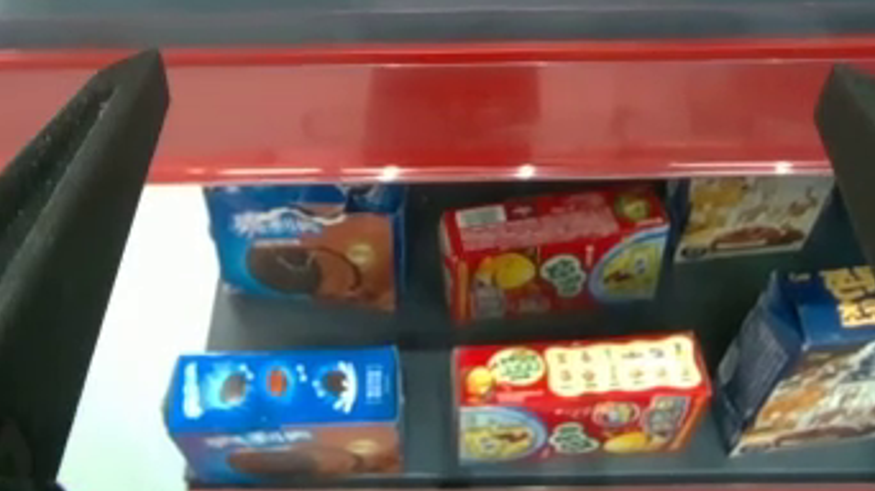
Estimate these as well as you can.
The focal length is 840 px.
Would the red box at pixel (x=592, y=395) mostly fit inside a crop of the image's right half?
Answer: yes
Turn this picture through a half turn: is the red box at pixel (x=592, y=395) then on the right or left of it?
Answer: left
